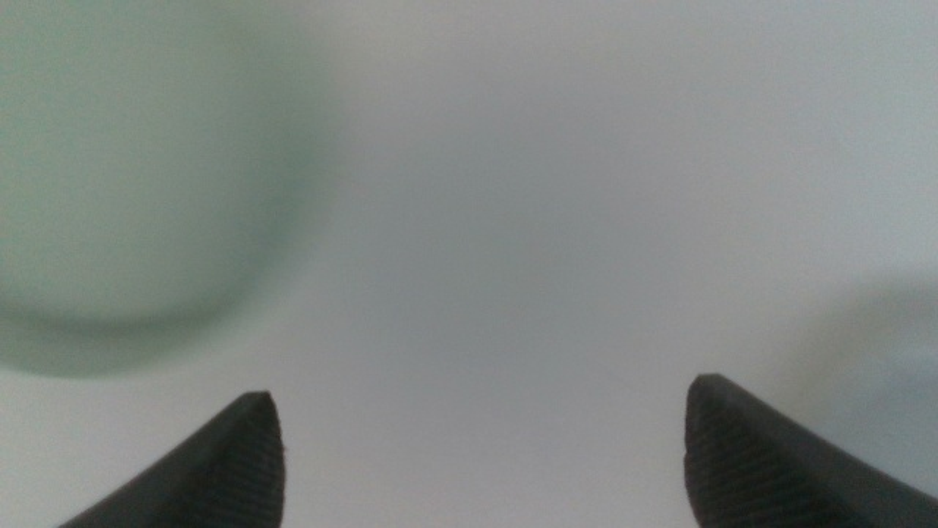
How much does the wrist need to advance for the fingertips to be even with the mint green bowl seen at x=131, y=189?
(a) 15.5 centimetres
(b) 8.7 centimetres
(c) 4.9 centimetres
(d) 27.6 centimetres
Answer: (a) 15.5 centimetres
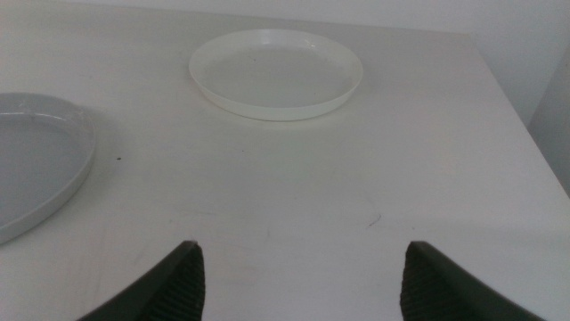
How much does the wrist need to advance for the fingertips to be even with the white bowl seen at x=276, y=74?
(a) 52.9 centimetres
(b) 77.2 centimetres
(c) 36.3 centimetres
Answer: (c) 36.3 centimetres
